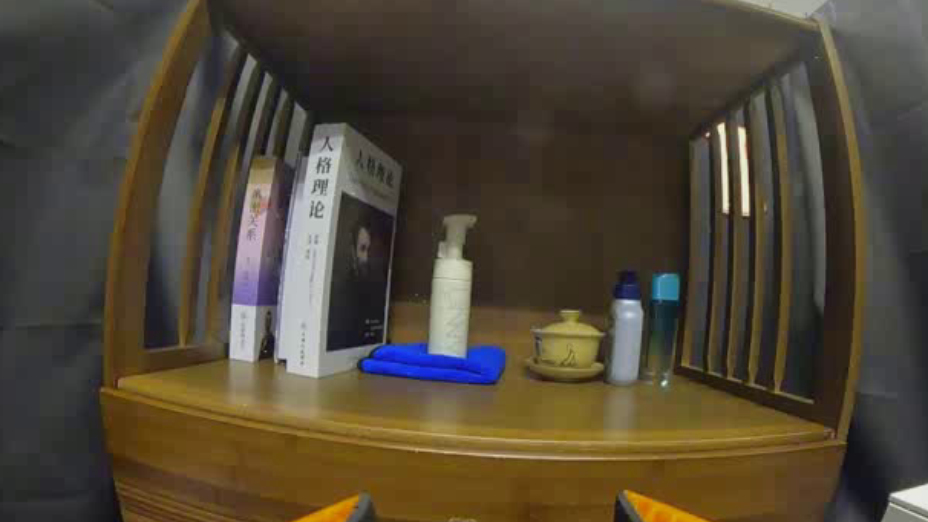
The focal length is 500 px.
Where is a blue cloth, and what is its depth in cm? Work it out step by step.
Location: (432, 363)
Edge pixels: (362, 361), (506, 366)
Span in the image = √((506 − 362)² + (366 − 361)²) = 144 px
Actual span ≈ 17.0 cm
Depth = focal length × actual span / span in the image = 500 × 17.0 / 144 = 59.0 cm
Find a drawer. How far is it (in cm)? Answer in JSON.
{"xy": [481, 499], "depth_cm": 33.0}
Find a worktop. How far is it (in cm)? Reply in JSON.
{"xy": [481, 411], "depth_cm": 42.5}
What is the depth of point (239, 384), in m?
0.420
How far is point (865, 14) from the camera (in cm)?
90.6
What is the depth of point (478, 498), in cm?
33.0
